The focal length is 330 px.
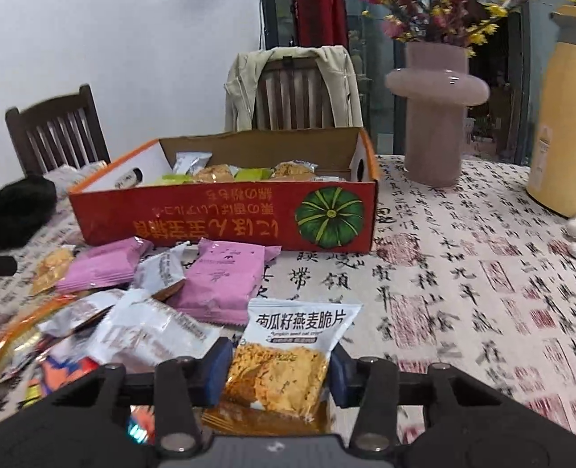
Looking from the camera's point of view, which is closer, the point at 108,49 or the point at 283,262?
the point at 283,262

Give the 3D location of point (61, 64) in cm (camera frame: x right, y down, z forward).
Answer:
(-77.9, -62.3, 85.1)

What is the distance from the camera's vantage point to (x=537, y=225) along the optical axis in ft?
1.076

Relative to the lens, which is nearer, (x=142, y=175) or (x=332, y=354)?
(x=332, y=354)

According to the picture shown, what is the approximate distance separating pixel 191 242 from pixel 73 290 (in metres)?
0.123

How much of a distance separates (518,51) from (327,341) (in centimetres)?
393.3

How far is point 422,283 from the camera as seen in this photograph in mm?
250

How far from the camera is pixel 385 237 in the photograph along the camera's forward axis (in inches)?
12.30

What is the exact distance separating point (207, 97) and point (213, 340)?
1.728 m

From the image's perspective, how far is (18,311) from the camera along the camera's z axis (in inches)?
9.55

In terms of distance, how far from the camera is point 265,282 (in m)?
0.263

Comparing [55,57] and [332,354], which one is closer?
[332,354]

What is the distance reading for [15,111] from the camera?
658mm

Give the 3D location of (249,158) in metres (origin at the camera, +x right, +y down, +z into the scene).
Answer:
(-0.057, -0.114, 0.488)

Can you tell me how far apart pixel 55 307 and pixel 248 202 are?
0.613 feet

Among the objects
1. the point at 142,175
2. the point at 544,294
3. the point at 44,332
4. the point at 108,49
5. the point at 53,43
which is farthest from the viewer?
the point at 108,49

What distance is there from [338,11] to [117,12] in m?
0.973

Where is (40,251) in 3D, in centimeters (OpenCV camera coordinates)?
(-32.2, 1.5, 34.5)

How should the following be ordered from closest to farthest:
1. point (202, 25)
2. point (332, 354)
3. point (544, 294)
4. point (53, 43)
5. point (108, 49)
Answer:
point (332, 354) → point (544, 294) → point (53, 43) → point (108, 49) → point (202, 25)

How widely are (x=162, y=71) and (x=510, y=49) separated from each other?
3456 mm

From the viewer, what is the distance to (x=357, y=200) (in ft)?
0.871

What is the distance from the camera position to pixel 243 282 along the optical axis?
234mm

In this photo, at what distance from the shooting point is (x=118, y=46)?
1.178 m
